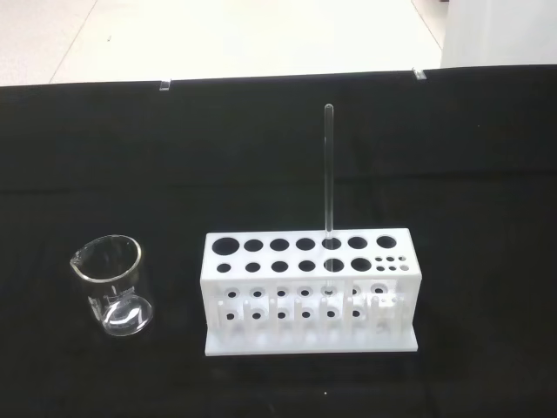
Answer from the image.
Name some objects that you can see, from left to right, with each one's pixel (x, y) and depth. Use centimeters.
clear glass beaker: [109, 268]; 59.2 cm
white test tube rack: [276, 292]; 55.8 cm
glass stirring rod: [328, 165]; 53.1 cm

